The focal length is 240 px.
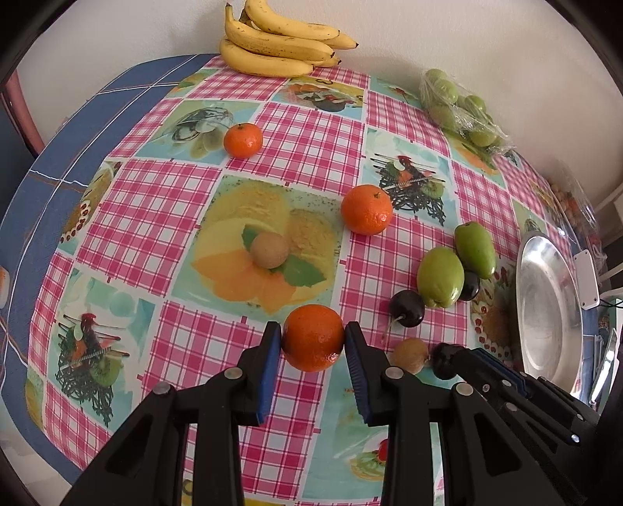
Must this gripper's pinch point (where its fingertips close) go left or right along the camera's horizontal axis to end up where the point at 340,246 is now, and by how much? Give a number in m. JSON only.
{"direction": "right", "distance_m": 0.024}

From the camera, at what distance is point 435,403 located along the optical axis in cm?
6.1

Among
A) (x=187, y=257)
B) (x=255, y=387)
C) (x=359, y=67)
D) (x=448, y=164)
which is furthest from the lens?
(x=359, y=67)

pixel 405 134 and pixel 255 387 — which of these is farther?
pixel 405 134

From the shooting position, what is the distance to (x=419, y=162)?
24.0 centimetres

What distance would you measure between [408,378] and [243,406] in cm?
5.4

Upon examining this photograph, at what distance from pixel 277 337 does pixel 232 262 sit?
8.4 centimetres

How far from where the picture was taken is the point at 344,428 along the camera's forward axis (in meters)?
0.135

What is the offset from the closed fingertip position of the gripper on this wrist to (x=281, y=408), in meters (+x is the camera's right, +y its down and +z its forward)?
(-0.019, 0.057, 0.005)

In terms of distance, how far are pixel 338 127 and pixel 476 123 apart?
22.3cm

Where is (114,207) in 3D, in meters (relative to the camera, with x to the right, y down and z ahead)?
(-0.189, -0.058, 0.168)

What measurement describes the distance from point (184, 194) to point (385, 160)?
8.01 inches

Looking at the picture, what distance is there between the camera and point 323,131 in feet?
0.762

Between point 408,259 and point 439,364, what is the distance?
0.090 m

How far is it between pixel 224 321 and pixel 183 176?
0.456ft

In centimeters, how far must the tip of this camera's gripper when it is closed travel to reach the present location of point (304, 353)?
2.3

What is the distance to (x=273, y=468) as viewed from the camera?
0.117m

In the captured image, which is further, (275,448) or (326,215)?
(326,215)

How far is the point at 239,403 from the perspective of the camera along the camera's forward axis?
0.064 metres

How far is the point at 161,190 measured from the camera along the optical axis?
0.180 metres

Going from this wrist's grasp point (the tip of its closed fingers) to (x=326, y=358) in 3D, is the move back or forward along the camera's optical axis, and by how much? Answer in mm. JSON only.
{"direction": "back", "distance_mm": 19}

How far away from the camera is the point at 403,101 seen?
0.304 m

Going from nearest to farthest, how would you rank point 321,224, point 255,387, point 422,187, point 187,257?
point 255,387, point 187,257, point 321,224, point 422,187

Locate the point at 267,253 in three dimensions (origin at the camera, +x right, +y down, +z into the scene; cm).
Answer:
(-2.8, -0.9, 15.5)

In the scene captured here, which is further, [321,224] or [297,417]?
[321,224]

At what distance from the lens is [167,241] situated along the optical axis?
165 millimetres

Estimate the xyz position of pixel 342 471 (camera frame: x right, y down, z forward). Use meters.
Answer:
(0.022, 0.143, 0.121)
